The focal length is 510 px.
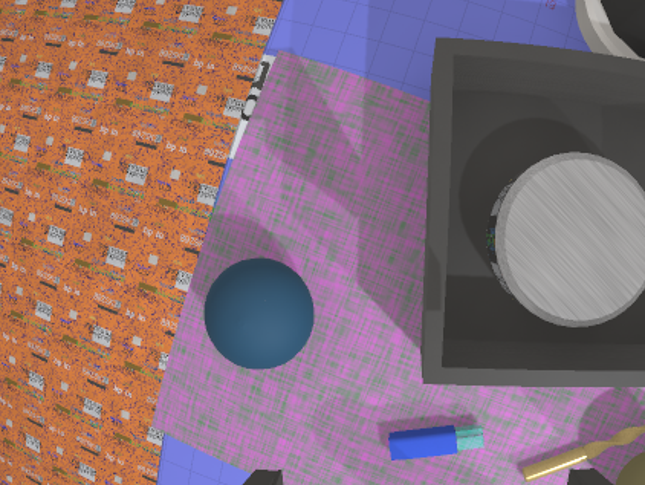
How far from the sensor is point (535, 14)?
0.255 m

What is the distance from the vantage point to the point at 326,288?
0.912 ft

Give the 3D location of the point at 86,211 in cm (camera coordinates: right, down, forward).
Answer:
(-64.0, -9.3, 129.8)

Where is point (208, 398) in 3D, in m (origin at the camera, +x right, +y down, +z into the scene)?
(-0.070, 0.091, 0.292)

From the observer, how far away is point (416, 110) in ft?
0.878

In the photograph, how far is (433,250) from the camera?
20.7cm

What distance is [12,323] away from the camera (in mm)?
1358

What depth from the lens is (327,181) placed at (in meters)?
0.277

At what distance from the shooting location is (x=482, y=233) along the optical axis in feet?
0.853

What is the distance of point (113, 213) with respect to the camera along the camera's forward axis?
128.2 centimetres
